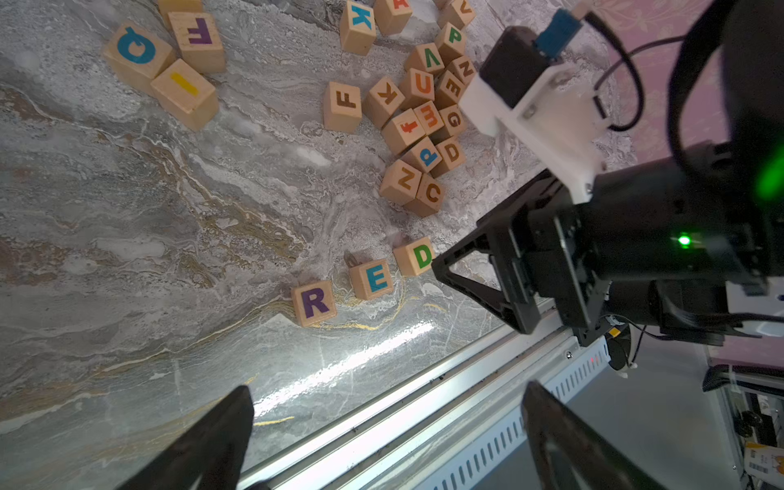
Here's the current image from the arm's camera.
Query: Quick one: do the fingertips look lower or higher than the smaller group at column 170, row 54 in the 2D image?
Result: lower
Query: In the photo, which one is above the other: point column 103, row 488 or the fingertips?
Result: the fingertips
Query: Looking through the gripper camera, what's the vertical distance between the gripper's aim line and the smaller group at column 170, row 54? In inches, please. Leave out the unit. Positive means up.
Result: 4.4
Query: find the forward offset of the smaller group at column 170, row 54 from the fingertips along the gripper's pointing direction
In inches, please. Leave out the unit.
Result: 6.9
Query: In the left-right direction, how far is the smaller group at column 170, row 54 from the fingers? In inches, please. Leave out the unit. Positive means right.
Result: -6.3
